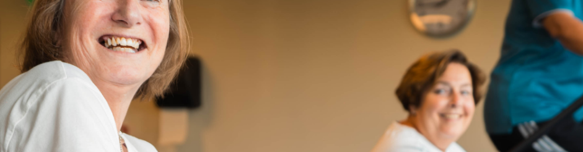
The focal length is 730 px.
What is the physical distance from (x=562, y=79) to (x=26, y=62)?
182cm

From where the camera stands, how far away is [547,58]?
2.32 m

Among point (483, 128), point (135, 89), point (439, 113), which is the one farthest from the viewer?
point (483, 128)

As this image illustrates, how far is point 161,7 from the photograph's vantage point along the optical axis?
36.5 inches

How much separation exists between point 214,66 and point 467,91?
11.0 ft

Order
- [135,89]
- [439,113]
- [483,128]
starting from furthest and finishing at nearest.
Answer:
[483,128], [439,113], [135,89]

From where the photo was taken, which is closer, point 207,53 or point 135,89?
point 135,89

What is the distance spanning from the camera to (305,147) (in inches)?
209

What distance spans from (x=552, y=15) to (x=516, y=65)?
21cm

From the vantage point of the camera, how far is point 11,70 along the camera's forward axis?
5.53m

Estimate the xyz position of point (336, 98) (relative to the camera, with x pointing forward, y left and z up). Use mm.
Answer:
(5214, -311, -157)

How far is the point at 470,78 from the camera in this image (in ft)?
7.57

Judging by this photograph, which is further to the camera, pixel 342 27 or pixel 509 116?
pixel 342 27

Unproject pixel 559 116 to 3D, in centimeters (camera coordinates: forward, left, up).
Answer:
(217, -76, -12)

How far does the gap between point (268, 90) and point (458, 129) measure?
3238 mm

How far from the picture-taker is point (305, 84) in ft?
17.3

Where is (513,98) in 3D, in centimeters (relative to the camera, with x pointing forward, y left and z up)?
(233, -69, -7)

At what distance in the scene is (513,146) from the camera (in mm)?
2389

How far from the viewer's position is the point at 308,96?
5.27 m

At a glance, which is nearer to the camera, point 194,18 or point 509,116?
point 509,116

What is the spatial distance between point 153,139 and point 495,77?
3.64 meters

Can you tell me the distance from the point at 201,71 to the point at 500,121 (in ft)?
10.9

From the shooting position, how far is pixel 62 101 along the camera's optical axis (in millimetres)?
660
